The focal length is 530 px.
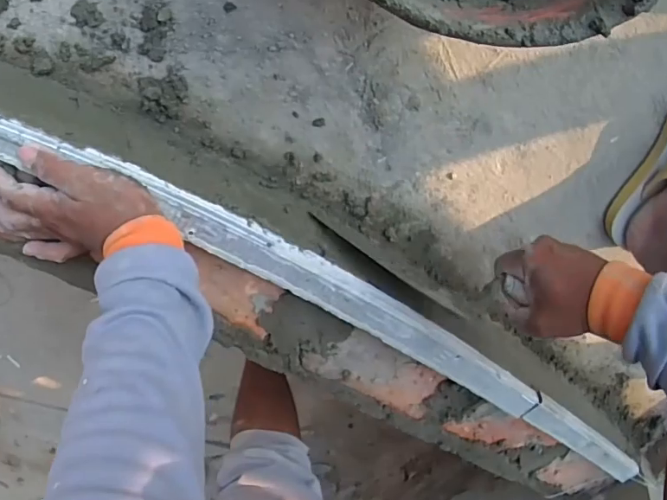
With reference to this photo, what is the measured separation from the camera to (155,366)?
0.288m

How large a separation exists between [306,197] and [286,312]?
0.356ft

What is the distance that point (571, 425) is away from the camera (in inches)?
24.10

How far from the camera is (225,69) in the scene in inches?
16.67

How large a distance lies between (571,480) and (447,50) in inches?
25.74

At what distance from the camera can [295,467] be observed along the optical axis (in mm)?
671

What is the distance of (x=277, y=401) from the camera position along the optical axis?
83.9 centimetres

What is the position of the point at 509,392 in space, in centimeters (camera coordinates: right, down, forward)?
(20.1, 14.0, 55.0)

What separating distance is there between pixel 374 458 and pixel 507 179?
40.83 inches

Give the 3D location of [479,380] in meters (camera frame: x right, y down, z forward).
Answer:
(0.157, 0.125, 0.532)

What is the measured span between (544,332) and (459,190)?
16.5 cm

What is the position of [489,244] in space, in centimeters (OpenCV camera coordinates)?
(17.0, -1.1, 55.8)

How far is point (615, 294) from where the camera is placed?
374 mm

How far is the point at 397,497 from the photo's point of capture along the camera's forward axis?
1.225 m

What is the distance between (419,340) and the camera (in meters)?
0.498

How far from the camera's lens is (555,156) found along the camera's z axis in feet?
1.641

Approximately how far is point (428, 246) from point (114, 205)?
326 mm

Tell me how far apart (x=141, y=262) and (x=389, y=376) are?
12.58 inches
